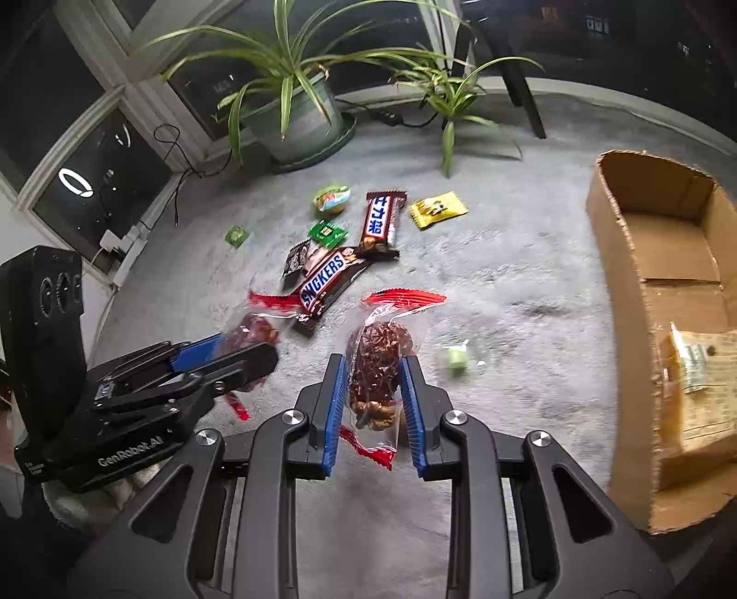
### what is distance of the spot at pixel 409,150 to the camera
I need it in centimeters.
Looks like 31.7 centimeters.

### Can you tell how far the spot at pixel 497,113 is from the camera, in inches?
Somewhere near 12.1 inches.

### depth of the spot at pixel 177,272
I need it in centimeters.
38.2 centimeters from the camera.

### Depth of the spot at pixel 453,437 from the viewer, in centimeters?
7.4 centimeters.

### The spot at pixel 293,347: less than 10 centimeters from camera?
no

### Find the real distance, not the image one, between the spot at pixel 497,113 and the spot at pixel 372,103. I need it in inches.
Just about 8.8 inches.

